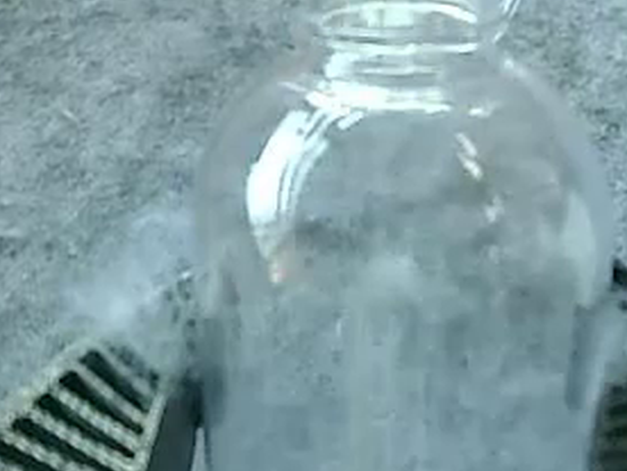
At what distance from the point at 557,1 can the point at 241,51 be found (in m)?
0.083

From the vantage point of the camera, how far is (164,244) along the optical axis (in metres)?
0.238

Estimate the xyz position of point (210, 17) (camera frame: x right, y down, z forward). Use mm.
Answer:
(-29, -61, 281)

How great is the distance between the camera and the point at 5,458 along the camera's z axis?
102 millimetres

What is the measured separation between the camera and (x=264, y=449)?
124mm

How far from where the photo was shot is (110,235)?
0.797 ft

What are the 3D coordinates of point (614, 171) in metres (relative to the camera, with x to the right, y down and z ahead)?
(0.066, -0.014, 0.228)

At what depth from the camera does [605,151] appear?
231 mm

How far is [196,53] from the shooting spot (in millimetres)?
274

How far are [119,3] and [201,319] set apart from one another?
188 millimetres

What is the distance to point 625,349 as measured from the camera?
11.4 centimetres

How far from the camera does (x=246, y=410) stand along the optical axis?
124 mm

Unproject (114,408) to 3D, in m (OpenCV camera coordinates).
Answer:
(-0.021, 0.018, 0.110)

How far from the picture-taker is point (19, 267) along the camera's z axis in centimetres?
24.2
